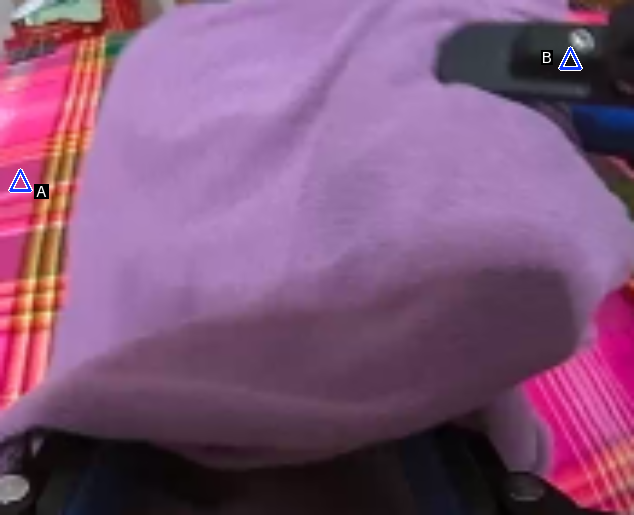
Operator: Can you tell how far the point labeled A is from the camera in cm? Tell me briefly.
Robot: Roughly 29.2 centimeters.
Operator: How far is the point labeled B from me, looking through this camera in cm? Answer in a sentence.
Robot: Its depth is about 8.8 centimeters.
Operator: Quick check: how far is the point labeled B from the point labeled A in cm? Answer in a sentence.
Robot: It comes to 30.4 centimeters.
